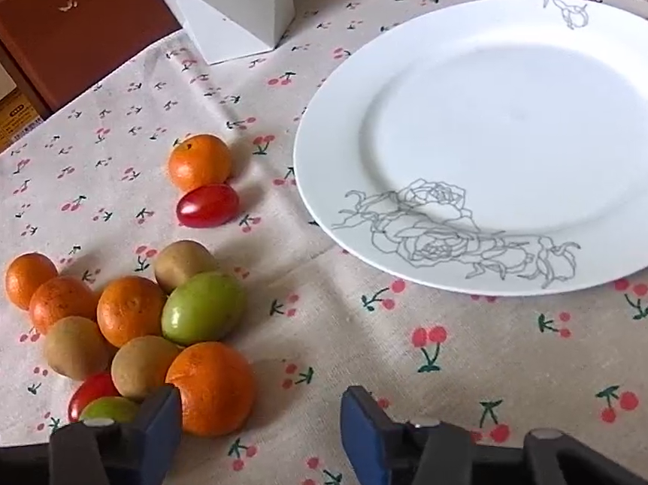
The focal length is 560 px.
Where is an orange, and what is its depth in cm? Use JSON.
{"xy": [218, 386], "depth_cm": 18.2}
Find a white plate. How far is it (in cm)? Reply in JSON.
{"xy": [522, 146], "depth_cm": 21.9}
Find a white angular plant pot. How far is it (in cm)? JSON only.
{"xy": [230, 0], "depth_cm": 34.3}
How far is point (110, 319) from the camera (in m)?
0.22
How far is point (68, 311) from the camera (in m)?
0.24
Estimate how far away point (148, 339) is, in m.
0.21
